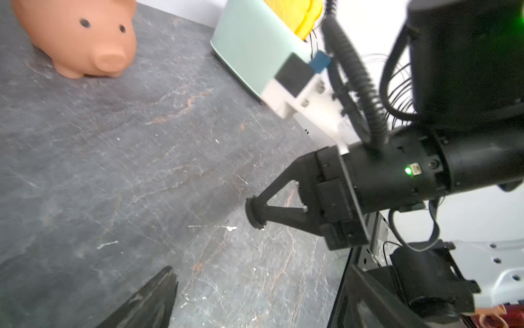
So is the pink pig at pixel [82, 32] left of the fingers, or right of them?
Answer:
To grasp the pink pig at pixel [82, 32], the jaws have to slide left.
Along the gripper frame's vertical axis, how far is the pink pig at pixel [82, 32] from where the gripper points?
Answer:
The up/down move of the end effector in its own frame that lines it up with the pink pig at pixel [82, 32] is 11.9cm up.
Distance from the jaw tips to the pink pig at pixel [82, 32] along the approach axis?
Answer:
Ignoring sideways offset, the pink pig at pixel [82, 32] is ahead of the fingertips along the gripper's axis by 17.6cm.
